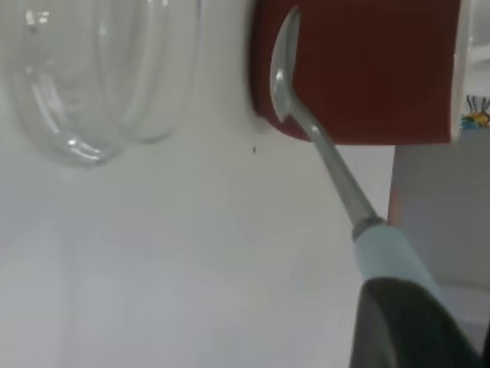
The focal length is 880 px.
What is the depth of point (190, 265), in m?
0.36
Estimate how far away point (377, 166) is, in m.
0.81
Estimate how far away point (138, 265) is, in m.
0.31
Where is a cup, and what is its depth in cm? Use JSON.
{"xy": [385, 12], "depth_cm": 37.6}
